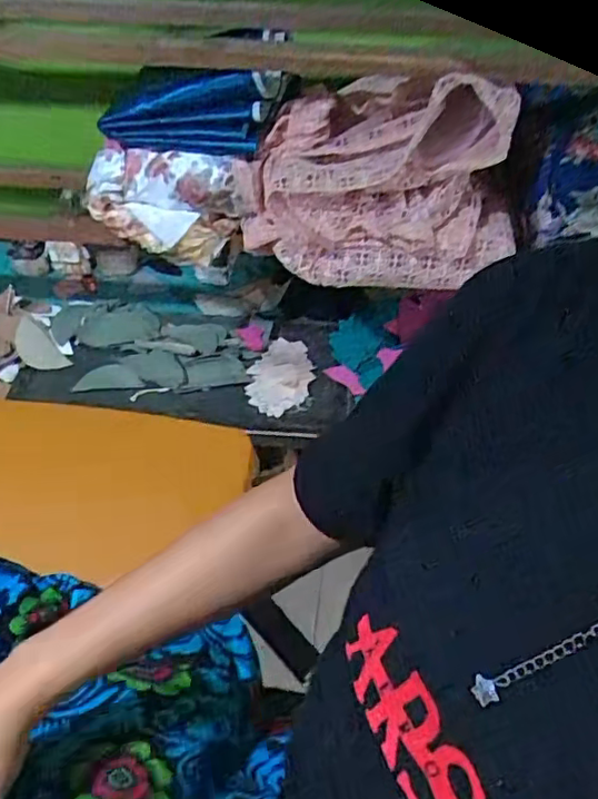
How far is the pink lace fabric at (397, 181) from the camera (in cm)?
74.8
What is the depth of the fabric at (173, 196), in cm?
81.7
